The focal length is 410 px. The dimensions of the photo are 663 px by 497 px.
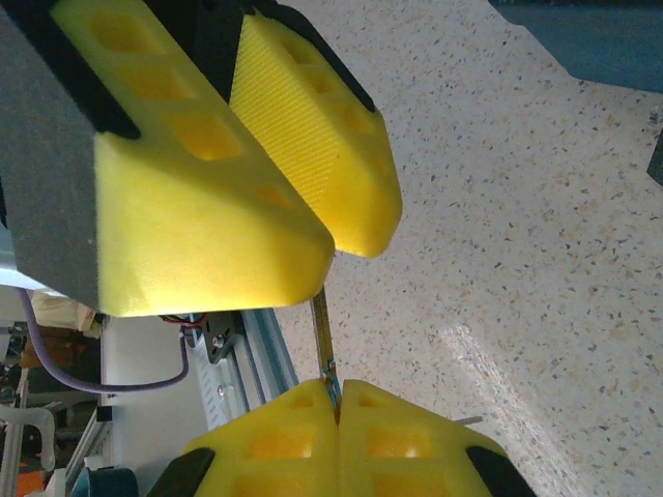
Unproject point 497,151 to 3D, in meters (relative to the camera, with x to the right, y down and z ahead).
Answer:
(0.092, -0.057, 0.226)

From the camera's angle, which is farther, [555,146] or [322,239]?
[555,146]

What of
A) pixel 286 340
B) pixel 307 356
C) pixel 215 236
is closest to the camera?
pixel 215 236

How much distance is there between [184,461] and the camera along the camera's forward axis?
60 millimetres

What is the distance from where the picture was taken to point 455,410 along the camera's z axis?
0.22 meters

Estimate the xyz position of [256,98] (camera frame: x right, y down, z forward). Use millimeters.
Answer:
(-20, -39, 104)

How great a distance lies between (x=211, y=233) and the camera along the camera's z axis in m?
0.06

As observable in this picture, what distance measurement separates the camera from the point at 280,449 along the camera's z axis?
7.2cm

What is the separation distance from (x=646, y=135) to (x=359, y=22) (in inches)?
10.00

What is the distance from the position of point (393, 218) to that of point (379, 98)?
0.815ft

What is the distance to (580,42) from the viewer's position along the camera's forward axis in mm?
155

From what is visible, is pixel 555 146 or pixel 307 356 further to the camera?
pixel 307 356

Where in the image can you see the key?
[322,329]

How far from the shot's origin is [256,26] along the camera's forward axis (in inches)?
3.87

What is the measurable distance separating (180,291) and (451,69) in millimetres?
251

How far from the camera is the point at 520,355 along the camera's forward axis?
199 mm

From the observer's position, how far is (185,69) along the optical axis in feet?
0.23

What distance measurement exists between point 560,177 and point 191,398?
0.47 m
